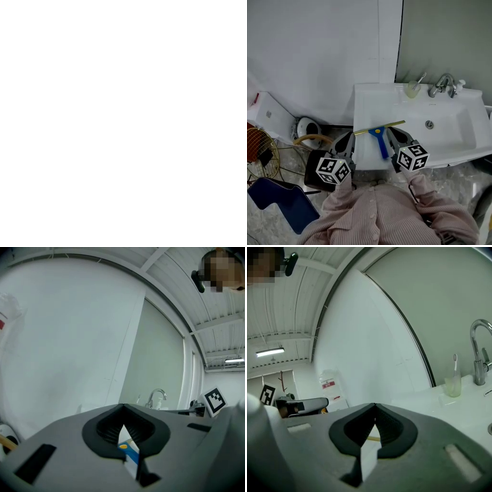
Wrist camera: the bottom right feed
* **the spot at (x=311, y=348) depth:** 220 centimeters
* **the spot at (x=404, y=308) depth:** 43 centimeters
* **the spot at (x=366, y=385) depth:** 65 centimeters
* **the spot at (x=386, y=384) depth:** 51 centimeters
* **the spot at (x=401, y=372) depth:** 41 centimeters
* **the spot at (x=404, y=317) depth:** 46 centimeters
